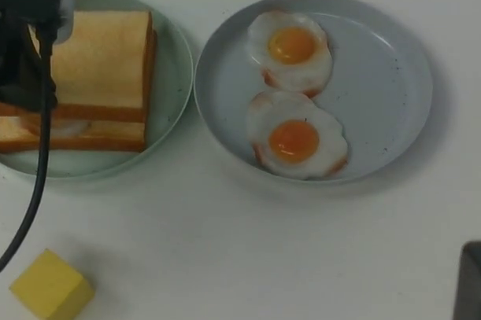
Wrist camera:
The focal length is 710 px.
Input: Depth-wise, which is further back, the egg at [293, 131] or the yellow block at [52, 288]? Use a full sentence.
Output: Comparing the egg at [293, 131] with the yellow block at [52, 288], the object at greater depth is the egg.
